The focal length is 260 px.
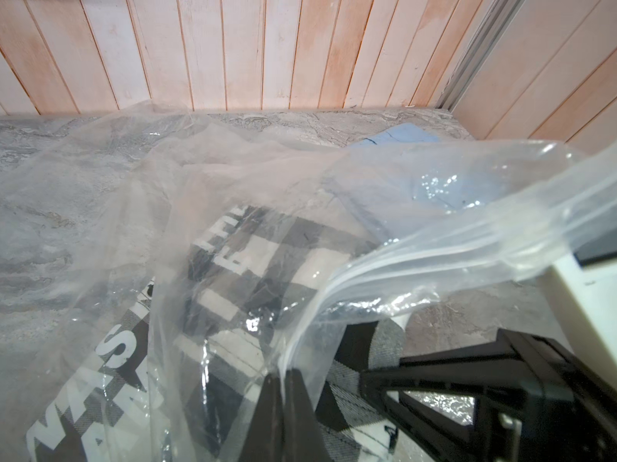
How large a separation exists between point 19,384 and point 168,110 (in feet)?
1.44

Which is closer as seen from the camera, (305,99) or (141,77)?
(141,77)

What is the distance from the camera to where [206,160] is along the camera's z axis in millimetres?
421

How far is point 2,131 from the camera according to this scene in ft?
1.24

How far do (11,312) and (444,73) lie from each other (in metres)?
0.88

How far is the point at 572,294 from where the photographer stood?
4.20 inches

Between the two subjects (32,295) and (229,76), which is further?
(229,76)

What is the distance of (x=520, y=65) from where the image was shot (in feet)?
1.88

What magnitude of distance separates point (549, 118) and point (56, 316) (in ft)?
2.73

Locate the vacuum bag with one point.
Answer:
(238, 180)

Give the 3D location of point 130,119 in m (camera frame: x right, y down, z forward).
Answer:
(-0.327, -0.191, 0.445)

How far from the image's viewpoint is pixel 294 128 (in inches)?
20.38

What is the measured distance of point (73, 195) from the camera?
1.111ft

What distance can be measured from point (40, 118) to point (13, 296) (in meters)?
0.32

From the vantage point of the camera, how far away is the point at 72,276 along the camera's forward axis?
280mm

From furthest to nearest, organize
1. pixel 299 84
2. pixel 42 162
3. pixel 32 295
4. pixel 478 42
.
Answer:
pixel 478 42 → pixel 299 84 → pixel 42 162 → pixel 32 295

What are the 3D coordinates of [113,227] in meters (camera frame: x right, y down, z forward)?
(-0.263, -0.004, 0.324)

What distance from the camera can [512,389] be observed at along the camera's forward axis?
0.12 metres
